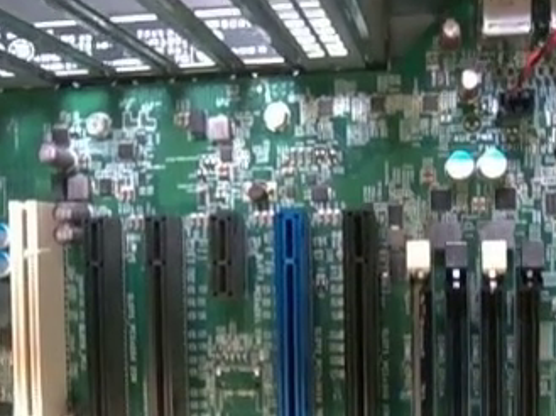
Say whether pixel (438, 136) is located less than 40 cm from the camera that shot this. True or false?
true
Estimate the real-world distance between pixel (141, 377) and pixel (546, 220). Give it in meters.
Close to 0.135 m.
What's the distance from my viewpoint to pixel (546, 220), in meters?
The camera is 0.188 m from pixel (546, 220).
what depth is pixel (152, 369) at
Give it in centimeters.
Looks like 20.9 cm.
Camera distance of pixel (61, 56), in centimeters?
Somewhere near 20.4 cm.
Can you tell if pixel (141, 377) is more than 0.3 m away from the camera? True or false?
false
